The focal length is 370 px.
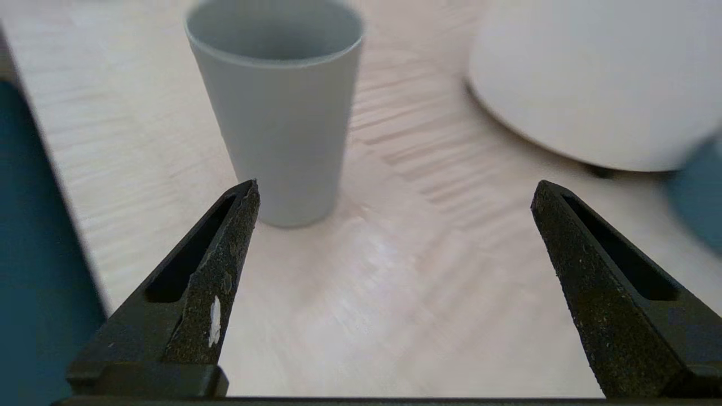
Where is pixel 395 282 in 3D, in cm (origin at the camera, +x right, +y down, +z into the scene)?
(1.9, 4.1, 20.7)

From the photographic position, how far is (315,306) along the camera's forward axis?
0.635ft

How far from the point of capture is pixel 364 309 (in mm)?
195

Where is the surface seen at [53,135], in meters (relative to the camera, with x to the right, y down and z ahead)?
(-0.223, -0.054, 0.264)

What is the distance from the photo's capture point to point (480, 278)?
213 mm

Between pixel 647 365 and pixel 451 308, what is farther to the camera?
pixel 451 308

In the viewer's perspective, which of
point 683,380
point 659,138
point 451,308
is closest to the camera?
point 683,380

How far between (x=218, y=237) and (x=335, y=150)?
117 millimetres

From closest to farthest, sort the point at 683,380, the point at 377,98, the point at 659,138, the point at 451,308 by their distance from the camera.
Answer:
the point at 683,380 → the point at 451,308 → the point at 659,138 → the point at 377,98

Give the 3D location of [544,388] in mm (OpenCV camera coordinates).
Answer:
(88, 86, 176)

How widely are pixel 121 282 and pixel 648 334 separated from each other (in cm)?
22.1

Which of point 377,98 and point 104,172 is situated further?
point 377,98

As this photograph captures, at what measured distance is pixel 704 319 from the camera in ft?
0.228

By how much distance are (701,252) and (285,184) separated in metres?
0.274

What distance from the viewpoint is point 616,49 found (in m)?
0.223

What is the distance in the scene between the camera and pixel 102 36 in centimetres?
36.2

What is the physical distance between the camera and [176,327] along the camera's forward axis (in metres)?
0.069

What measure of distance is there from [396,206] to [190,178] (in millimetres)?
139

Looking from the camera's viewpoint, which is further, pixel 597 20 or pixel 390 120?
pixel 390 120

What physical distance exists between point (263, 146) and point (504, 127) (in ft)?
0.727

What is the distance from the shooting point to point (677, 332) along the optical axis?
0.217 feet

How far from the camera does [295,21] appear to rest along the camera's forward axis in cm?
19.9

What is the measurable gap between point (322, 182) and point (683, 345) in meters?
0.172
